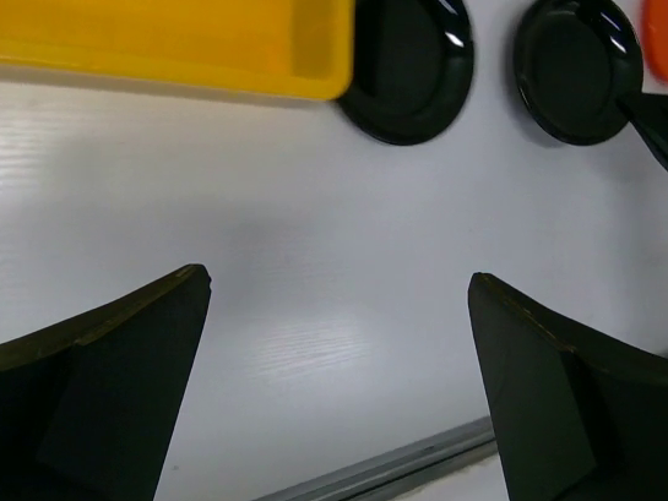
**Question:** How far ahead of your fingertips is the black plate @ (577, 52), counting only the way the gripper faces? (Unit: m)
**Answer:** The forward offset of the black plate @ (577, 52) from the gripper's fingertips along the tool axis is 0.359 meters.

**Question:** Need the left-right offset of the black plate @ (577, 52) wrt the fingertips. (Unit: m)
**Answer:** Measured sideways from the fingers, the position of the black plate @ (577, 52) is 0.226 meters to the right.

